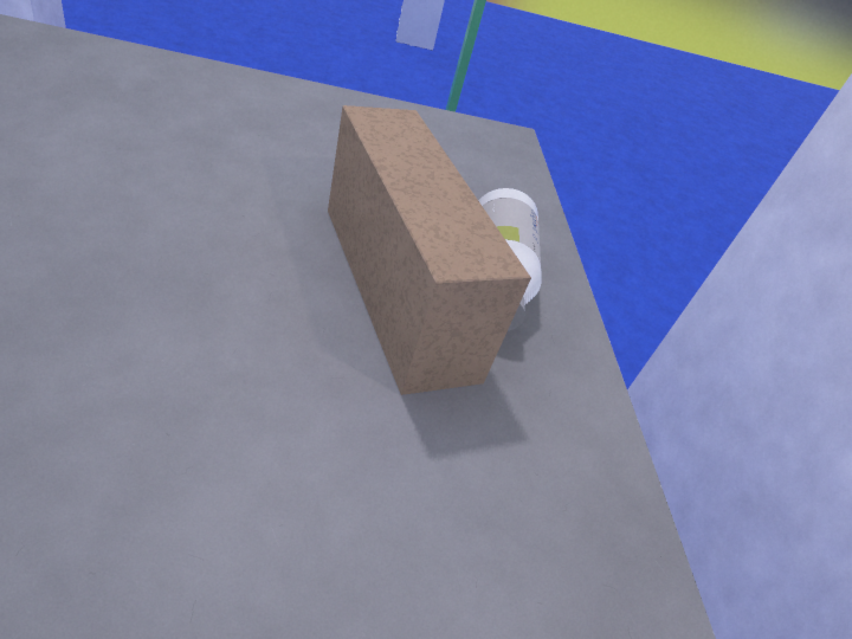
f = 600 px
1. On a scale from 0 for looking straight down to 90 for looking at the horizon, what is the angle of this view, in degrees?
49
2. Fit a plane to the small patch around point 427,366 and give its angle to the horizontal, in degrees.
90
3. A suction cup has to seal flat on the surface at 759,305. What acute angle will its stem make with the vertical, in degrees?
90
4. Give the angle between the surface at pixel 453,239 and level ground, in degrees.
0
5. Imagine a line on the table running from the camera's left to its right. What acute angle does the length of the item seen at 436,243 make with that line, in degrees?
70
